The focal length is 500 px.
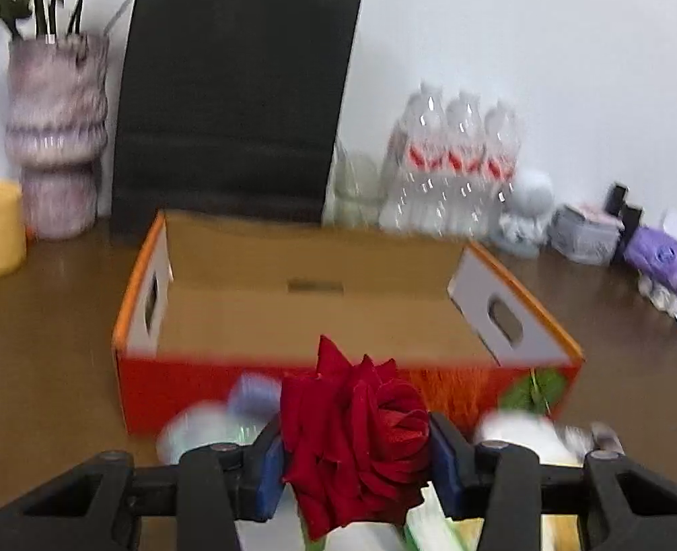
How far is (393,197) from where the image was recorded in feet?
2.330

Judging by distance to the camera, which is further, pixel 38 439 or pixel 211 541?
pixel 38 439

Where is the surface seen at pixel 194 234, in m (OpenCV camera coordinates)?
(-0.141, -0.040, 0.477)

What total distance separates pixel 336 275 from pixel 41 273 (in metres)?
0.318

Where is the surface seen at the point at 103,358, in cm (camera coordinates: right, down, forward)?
(-18.9, 6.4, 36.9)

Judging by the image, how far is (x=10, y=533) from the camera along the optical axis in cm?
5.7

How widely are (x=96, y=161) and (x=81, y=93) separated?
0.114 m

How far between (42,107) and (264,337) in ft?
1.171

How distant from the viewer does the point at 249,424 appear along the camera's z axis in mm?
254

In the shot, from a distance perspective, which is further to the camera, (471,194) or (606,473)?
(471,194)

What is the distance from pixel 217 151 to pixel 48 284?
237 millimetres

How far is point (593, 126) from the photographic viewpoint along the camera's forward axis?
30.58 inches

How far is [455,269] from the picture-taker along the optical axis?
1.819ft

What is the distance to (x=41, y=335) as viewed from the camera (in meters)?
0.378

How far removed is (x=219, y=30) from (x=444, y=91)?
0.349 meters

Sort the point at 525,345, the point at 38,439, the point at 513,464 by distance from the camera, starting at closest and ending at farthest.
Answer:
the point at 513,464
the point at 38,439
the point at 525,345

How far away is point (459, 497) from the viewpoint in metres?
0.098

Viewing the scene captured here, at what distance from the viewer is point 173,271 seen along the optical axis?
49.0 cm

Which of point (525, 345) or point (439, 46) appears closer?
point (525, 345)

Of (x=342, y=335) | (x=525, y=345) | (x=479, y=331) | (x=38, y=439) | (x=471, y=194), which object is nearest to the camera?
(x=38, y=439)

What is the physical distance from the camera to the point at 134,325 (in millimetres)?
315

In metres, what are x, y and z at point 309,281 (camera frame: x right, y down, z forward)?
(-0.030, 0.007, 0.525)
